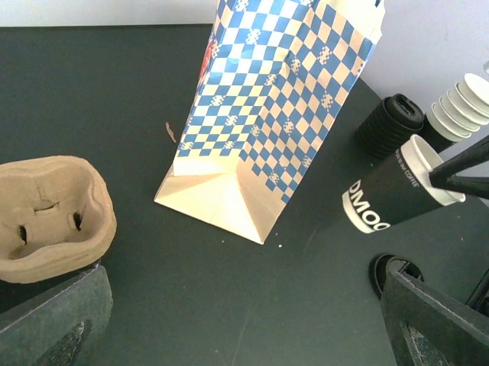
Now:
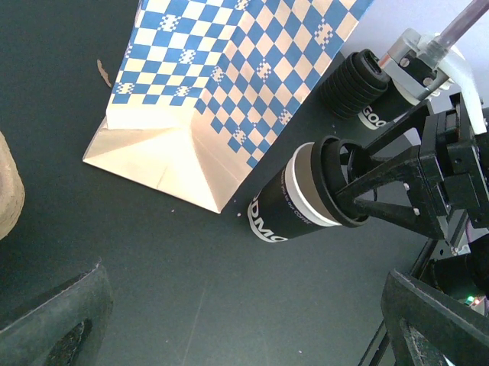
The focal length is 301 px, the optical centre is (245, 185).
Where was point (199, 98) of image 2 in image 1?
[242, 149]
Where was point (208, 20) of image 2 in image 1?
[245, 95]
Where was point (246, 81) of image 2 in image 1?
[276, 135]
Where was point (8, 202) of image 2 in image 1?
[107, 229]
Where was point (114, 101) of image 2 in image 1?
[179, 155]
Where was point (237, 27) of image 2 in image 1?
[267, 96]
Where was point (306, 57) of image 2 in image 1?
[317, 117]
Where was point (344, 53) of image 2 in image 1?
[383, 96]
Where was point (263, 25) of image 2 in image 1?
[286, 94]
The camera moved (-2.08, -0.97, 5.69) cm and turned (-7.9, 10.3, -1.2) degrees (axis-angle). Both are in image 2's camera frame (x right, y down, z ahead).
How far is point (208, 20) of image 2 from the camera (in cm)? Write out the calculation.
Same point in image 1: (245, 95)
Lens distortion: small
With the camera's turn undone = (245, 95) rotated by (7.9, -10.3, 1.2) degrees = (191, 45)
Parallax in y = 45 − 20 = 25 px
Pixels from centre = 45 − 185 = -140 px
Depth = (focal length × move down − pixels from centre × move ahead) ÷ parallax = (301 × (-0.97) − (-140) × 5.69) ÷ 25 = (-291.97 − (-796.6)) ÷ 25 = 504.63 ÷ 25 = 20.2 cm
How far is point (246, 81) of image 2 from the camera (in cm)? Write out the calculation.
Same point in image 1: (276, 135)
Lens distortion: small
With the camera's turn undone = (276, 135) rotated by (7.9, -10.3, 1.2) degrees = (223, 91)
Parallax in x = 223 − 246 = -23 px
Pixels from centre = 223 − 245 = -22 px
Depth = (focal length × move right − pixels from centre × move ahead) ÷ parallax = (301 × (-2.08) − (-22) × 5.69) ÷ (-23) = (-626.08 − (-125.18)) ÷ (-23) = -500.9 ÷ (-23) = 21.8 cm
